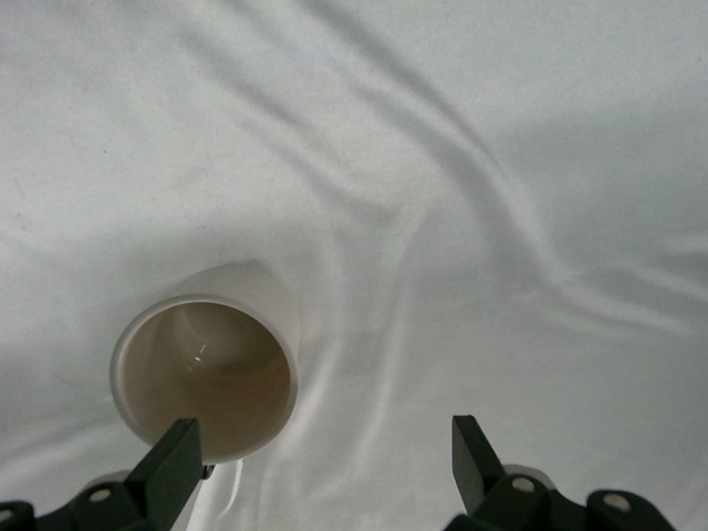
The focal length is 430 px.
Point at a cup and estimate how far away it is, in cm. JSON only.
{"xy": [210, 354], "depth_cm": 29.8}
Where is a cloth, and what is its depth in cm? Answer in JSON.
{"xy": [468, 181], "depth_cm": 28.8}
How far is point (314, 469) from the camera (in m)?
0.33
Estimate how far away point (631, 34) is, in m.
0.27
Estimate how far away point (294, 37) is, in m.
0.26
